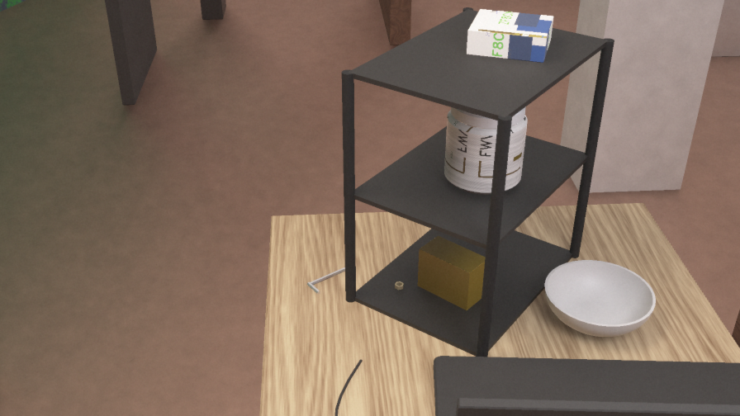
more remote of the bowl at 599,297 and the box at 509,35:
The bowl
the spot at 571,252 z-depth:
1067 millimeters
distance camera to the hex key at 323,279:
1025 millimeters
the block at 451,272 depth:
960 millimeters
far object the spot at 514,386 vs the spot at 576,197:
The spot at 576,197
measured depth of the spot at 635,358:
908 millimeters
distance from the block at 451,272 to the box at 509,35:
277 millimeters
